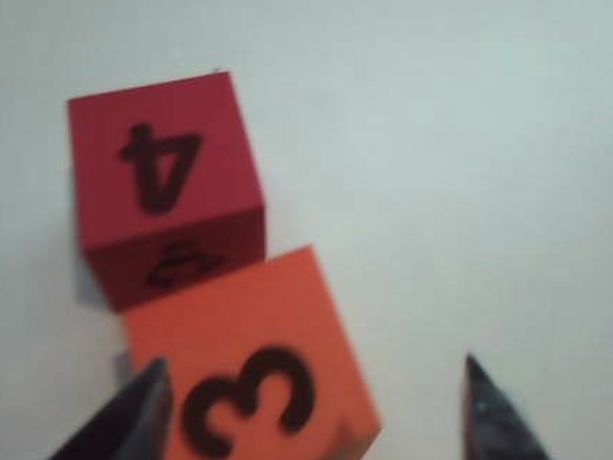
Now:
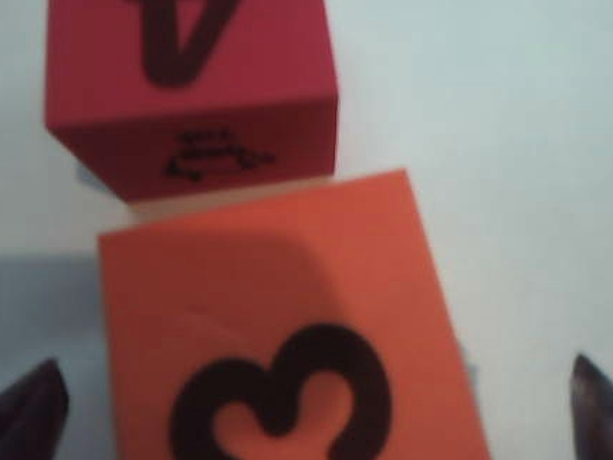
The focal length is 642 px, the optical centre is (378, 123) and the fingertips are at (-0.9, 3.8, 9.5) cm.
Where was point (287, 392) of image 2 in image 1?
[249, 391]
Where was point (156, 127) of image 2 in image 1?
[150, 241]
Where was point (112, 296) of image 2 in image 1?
[137, 346]
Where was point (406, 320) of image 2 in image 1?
[318, 336]
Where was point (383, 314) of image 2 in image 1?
[304, 334]
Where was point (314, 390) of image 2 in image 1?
[266, 387]
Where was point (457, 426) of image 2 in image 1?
[355, 394]
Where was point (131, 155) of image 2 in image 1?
[129, 267]
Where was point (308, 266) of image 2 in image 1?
[256, 311]
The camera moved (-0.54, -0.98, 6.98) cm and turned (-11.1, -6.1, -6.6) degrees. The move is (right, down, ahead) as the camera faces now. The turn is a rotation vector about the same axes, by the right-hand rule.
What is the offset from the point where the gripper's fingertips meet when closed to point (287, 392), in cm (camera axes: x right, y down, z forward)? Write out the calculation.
In image 1: (249, 391)
Lens distortion: small
With the camera's turn undone = (249, 391) rotated by (11.1, 6.1, 6.6) degrees = (303, 240)
Shift in y = 240 − 392 = -152 px
Pixels from centre = 240 − 123 = 117 px
Depth = (focal length × move down − pixels from centre × move ahead) / shift = (642 × (-0.98) − 117 × 6.98) / (-152) = (-629.16 − 816.66) / (-152) = -1445.82 / (-152) = 9.5 cm
Right of the camera = (x − centre x) × depth / focal length = (287 − 378) × 9.5 / 642 = -1.3 cm
Down from the camera = (y − centre y) × depth / focal length = (392 − 123) × 9.5 / 642 = 4.0 cm
From the fingertips = (right, down, depth) − fingertips = (-1.3, 4.0, 9.5) − (-0.9, 3.8, 9.5) = (-0.4, 0.2, 0.0) cm
Would the fingertips close on that exact spot? yes
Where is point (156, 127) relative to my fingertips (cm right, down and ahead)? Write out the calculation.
In image 1: (150, 241)
Lens distortion: small
With the camera's turn undone = (150, 241) rotated by (11.1, 6.1, 6.6) degrees = (222, 92)
Shift in x = 222 − 156 = 66 px
Pixels from centre = 222 − 378 = -156 px
Depth = (focal length × move right − pixels from centre × move ahead) / shift = (642 × (-0.54) − (-156) × 6.98) / 66 = (-346.68 − (-1088.88)) / 66 = 742.2 / 66 = 11.2 cm
Right of the camera = (x − centre x) × depth / focal length = (156 − 378) × 11.2 / 642 = -3.9 cm
Down from the camera = (y − centre y) × depth / focal length = (127 − 123) × 11.2 / 642 = 0.1 cm
From the fingertips = (right, down, depth) − fingertips = (-3.9, 0.1, 11.2) − (-0.9, 3.8, 9.5) = (-3.0, -3.7, 1.7) cm
Would the fingertips close on that exact spot? no
